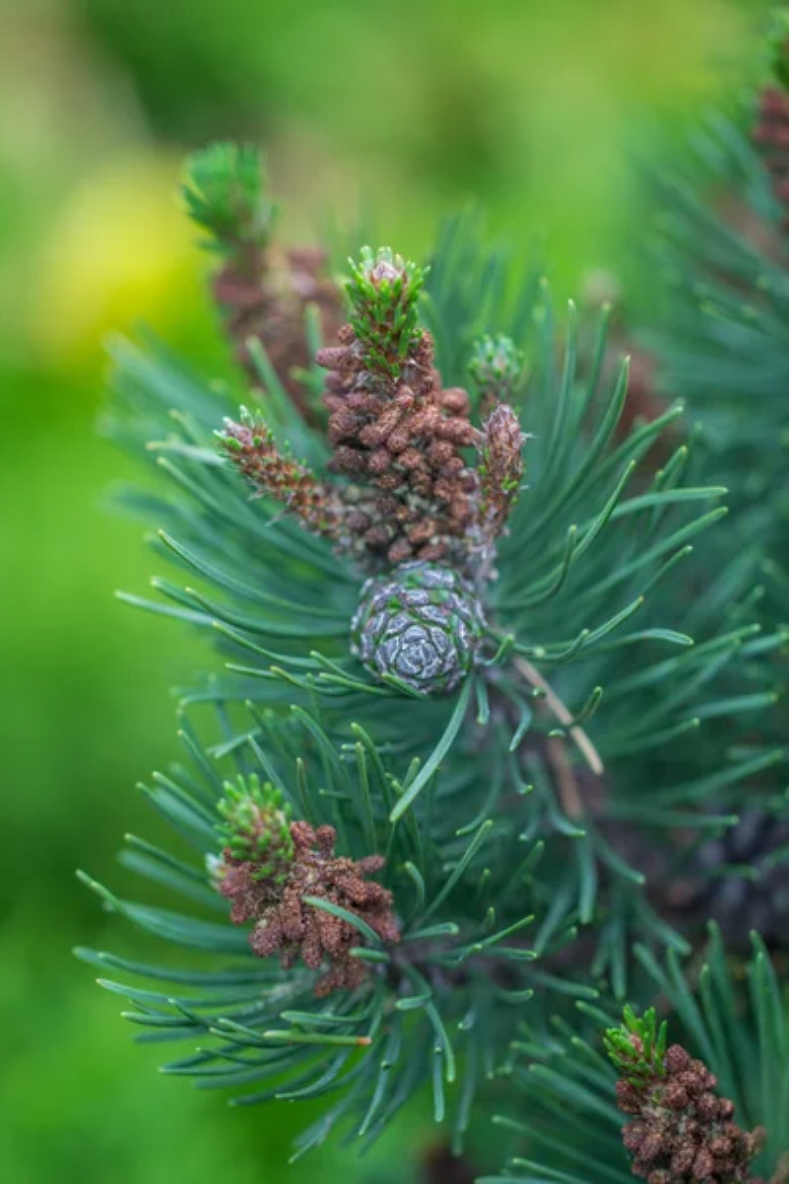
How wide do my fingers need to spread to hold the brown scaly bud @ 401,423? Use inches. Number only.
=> 0.8
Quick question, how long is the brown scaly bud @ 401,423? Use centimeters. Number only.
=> 4.5
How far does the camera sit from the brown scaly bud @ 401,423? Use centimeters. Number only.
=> 28.0
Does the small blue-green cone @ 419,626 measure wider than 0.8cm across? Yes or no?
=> yes
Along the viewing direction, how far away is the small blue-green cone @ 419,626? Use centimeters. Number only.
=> 28.6
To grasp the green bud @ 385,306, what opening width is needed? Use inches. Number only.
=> 0.4
